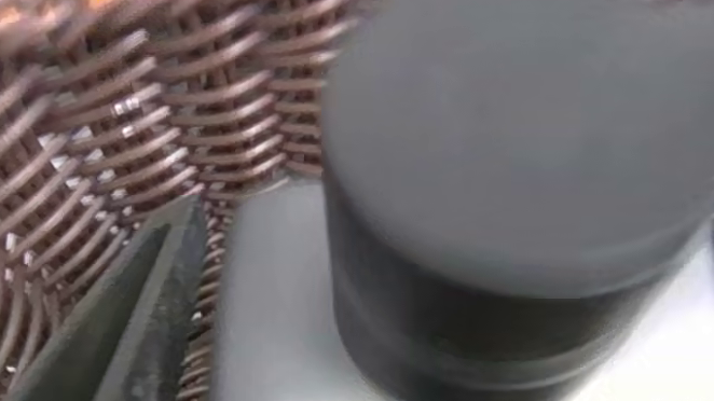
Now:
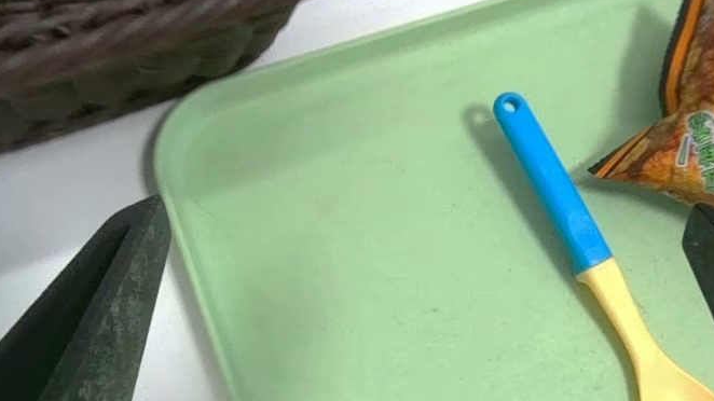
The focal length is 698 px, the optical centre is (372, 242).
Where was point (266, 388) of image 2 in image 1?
out of view
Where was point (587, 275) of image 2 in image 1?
out of view
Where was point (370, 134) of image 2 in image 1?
out of view
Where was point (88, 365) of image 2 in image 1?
on the gripper
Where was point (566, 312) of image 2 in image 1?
out of view
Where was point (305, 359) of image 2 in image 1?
out of view
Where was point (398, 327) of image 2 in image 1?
out of view
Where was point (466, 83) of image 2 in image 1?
out of view
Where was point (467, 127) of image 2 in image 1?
out of view
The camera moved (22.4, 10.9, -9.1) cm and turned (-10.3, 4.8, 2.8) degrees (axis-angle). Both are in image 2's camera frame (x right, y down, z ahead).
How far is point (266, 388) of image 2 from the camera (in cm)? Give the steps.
Same point in image 1: out of view, so can't triangulate
Estimated depth ≈ 25.4 cm
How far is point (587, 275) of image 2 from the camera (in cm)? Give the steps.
Same point in image 1: out of view, so can't triangulate
Estimated depth ≈ 26.4 cm
